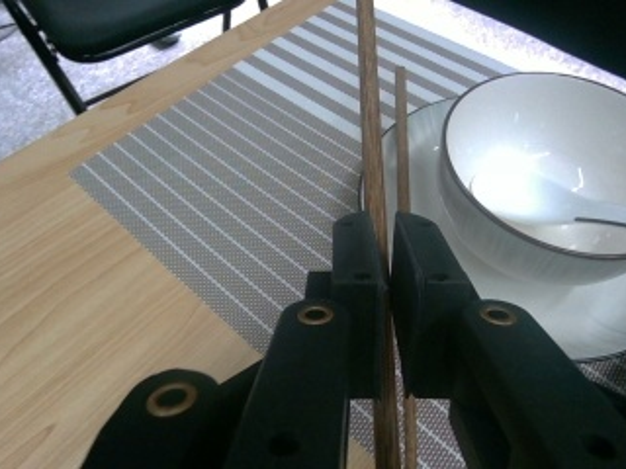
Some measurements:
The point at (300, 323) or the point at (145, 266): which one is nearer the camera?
The point at (300, 323).
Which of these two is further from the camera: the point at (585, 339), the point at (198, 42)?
The point at (198, 42).
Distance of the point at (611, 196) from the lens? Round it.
8 inches.
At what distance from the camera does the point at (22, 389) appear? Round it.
9 inches.
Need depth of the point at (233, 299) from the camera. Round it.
9 inches.
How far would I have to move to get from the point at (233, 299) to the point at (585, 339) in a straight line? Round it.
7 inches.
